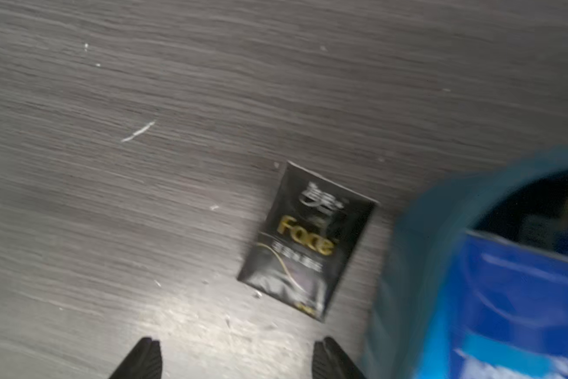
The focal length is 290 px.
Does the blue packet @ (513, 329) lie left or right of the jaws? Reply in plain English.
Confirmed: right.
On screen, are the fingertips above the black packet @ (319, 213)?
No.
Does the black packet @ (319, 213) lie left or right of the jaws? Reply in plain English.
Confirmed: right.
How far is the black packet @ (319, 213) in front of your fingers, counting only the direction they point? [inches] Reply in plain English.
The black packet @ (319, 213) is 2.2in ahead.
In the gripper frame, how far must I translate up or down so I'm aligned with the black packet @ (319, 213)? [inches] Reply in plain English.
Go 0.5in up.
